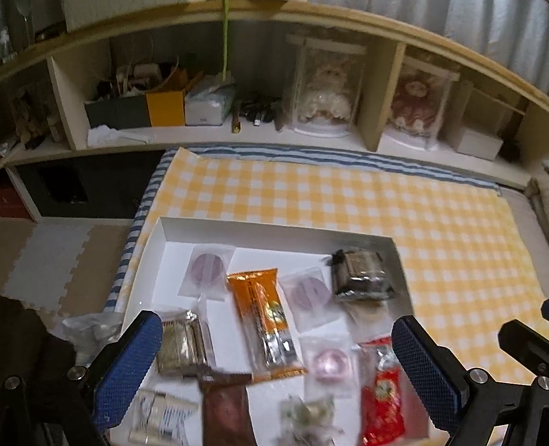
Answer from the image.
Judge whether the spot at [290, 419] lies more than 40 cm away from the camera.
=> No.
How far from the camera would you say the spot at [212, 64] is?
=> 65.6 cm or so.
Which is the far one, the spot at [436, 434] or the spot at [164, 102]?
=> The spot at [164, 102], by depth.
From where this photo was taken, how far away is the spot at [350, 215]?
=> About 44.1 cm from the camera.
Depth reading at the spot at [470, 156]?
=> I'd estimate 62.0 cm.
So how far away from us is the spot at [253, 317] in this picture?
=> I'd estimate 28.6 cm.
